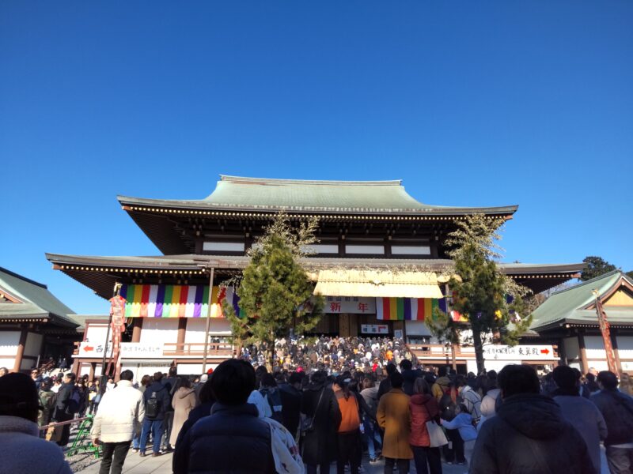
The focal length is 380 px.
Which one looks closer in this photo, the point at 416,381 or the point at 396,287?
the point at 416,381

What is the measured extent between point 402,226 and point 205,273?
9728 mm

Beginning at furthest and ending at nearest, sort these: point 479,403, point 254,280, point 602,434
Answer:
1. point 254,280
2. point 479,403
3. point 602,434

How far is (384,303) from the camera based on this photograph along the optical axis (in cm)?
1830

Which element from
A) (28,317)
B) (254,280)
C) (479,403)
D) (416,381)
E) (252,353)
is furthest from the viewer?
(28,317)

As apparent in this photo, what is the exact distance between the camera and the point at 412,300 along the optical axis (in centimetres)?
1822

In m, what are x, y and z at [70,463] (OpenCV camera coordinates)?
(-4.79, 4.42, 7.46)

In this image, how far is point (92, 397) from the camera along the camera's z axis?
45.7 feet

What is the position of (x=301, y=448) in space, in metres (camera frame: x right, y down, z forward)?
(-0.24, 3.32, 6.00)

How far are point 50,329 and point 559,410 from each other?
25026 millimetres

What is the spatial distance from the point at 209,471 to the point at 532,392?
2109 mm

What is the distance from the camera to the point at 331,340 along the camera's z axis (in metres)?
16.7

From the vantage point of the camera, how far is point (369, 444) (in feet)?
24.1

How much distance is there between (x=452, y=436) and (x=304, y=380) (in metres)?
3.05

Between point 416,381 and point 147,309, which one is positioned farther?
point 147,309

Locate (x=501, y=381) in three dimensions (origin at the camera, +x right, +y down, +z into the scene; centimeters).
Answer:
(128, 100, 265)

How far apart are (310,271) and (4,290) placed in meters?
16.4

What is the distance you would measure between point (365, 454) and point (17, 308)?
1942cm

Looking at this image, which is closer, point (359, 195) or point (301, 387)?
point (301, 387)

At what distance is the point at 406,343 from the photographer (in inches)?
691

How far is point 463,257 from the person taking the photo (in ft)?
44.4

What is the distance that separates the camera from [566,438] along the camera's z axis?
230 centimetres

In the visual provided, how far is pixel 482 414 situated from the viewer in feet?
17.1
